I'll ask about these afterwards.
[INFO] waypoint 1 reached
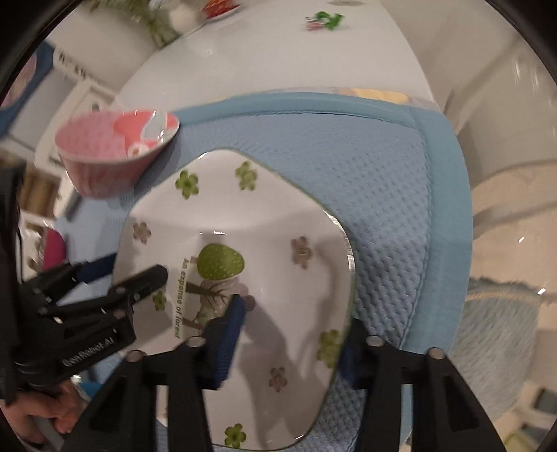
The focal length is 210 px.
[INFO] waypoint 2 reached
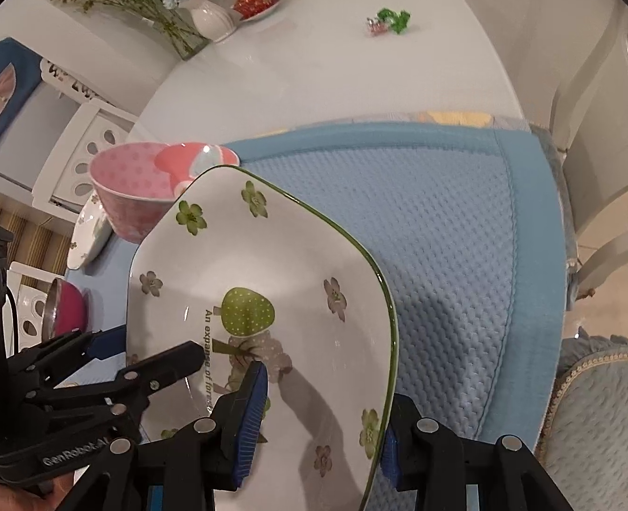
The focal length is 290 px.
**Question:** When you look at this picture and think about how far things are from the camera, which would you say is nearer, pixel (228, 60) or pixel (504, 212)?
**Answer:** Pixel (504, 212)

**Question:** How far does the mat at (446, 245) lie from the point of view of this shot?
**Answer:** 0.19 m

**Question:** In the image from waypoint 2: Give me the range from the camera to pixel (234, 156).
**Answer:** 0.30 m

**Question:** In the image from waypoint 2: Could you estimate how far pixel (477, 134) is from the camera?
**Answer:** 0.21 m

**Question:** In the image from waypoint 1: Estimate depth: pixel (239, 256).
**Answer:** 0.14 m

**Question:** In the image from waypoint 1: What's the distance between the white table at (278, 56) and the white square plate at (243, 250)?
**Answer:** 0.31 m

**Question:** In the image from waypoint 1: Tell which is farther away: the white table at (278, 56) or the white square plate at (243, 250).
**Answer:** The white table

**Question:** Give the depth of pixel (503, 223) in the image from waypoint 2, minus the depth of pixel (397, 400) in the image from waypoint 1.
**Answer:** 0.13 m

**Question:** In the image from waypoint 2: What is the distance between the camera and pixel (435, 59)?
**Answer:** 0.29 m

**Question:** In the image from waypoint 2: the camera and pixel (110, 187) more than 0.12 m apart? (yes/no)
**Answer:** Yes

